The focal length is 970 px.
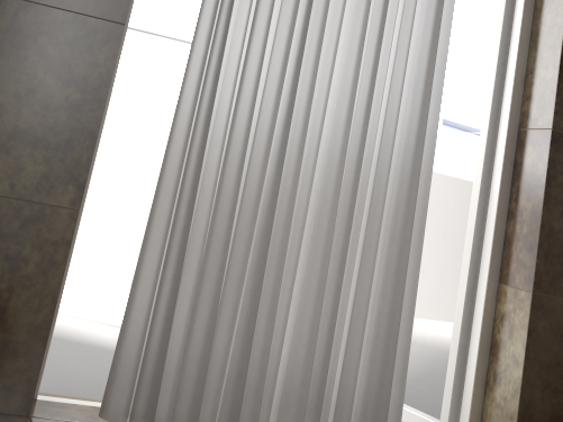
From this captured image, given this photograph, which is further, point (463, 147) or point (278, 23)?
point (463, 147)

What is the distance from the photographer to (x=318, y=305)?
6.58 ft

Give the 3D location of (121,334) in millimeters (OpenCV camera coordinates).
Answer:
(-285, 209, 1887)

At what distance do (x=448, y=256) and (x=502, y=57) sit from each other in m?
0.50

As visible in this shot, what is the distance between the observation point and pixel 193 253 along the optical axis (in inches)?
75.7

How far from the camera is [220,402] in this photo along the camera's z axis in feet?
6.55

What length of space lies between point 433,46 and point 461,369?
30.8 inches

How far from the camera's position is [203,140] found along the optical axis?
74.8 inches

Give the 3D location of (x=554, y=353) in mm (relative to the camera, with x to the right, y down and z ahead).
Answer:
(594, 298, 2263)

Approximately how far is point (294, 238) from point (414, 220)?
0.28 m

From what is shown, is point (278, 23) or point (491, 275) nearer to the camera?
point (278, 23)

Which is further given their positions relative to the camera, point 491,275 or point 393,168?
point 491,275

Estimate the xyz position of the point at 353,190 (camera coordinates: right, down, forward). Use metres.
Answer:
(0.15, -0.04, 2.02)

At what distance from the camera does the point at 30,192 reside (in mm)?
1868

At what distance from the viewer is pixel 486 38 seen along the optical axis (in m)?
2.48

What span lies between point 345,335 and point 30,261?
635mm

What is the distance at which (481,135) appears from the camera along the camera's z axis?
2.42m

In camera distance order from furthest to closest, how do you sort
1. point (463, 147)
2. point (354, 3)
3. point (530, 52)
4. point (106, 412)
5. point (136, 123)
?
1. point (136, 123)
2. point (463, 147)
3. point (530, 52)
4. point (354, 3)
5. point (106, 412)

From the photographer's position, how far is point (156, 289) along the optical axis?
76.5 inches

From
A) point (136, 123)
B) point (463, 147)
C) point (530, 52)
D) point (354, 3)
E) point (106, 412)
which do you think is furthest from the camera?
point (136, 123)

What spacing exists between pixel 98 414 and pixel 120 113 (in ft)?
8.25

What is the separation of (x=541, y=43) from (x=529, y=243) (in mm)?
467

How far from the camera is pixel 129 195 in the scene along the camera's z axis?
14.5 ft
